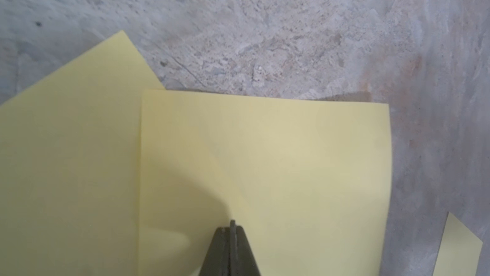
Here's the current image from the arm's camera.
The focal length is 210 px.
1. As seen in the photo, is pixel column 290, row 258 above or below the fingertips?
below
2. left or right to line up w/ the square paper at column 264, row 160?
right
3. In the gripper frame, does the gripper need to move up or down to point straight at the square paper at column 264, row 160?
up
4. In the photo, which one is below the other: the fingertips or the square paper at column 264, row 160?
the fingertips
